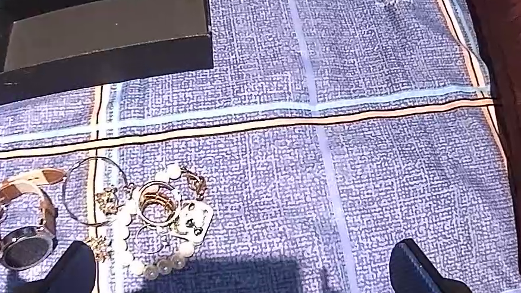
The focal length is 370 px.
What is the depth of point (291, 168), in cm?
24.4
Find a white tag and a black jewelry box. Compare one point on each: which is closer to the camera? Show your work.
White tag: at (193, 218), depth ≈ 22.2 cm
Black jewelry box: at (117, 22), depth ≈ 29.7 cm
Comparison: 22.2 < 29.7
Answer: white tag
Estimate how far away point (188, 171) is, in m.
0.244
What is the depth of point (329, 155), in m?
0.248
